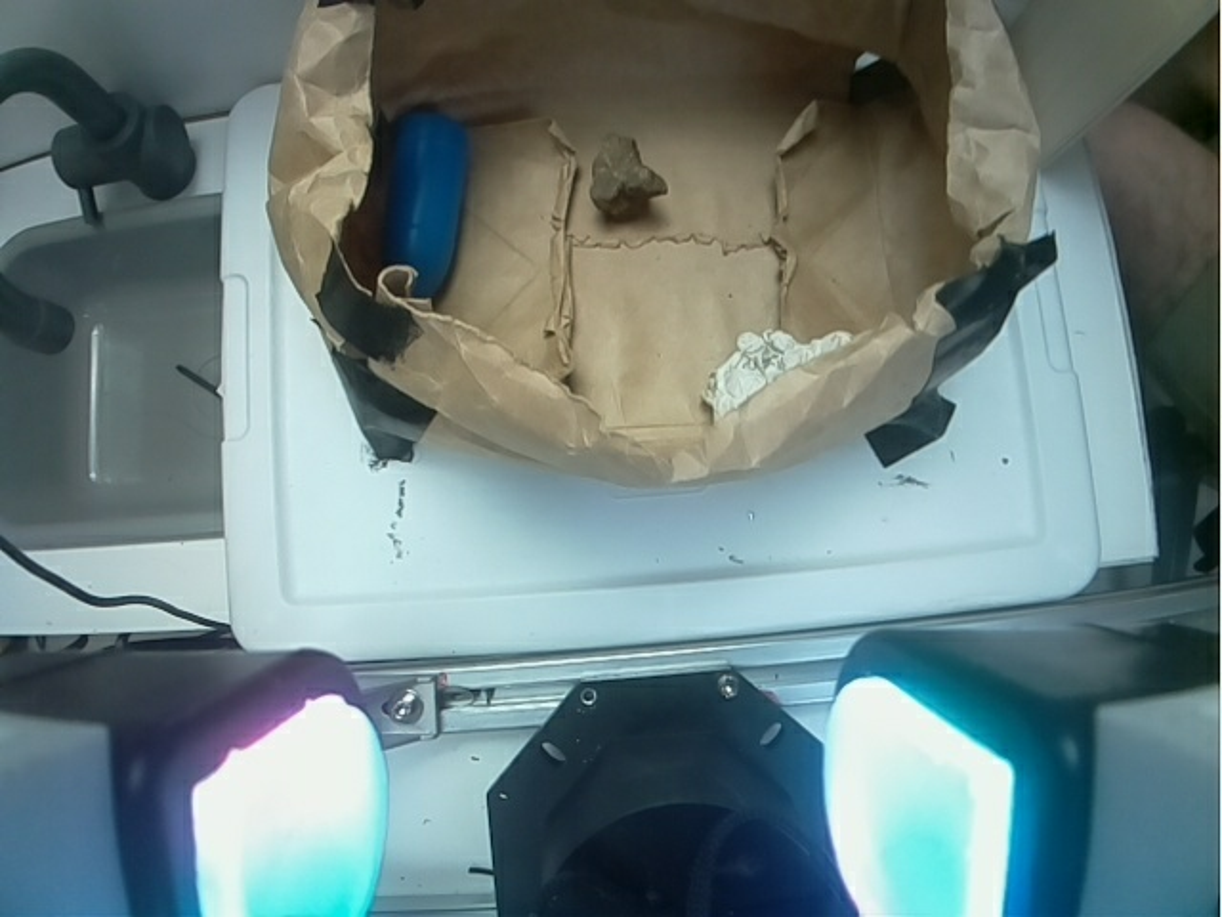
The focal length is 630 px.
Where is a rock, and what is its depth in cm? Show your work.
Location: (625, 176)
Opposite edges: (598, 151), (642, 211)
Size in pixels = √((642 − 598)² + (211 − 151)²) = 74 px
Real size ≈ 3.5 cm
Distance = focal length × real size / size in pixels = 630 × 3.5 / 74 = 29.8 cm
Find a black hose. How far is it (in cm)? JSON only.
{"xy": [105, 134], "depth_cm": 29.8}
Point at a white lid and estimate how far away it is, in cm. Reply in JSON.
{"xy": [650, 554], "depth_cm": 29.7}
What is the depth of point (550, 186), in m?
0.305
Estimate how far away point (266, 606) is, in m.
0.305
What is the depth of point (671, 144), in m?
0.304
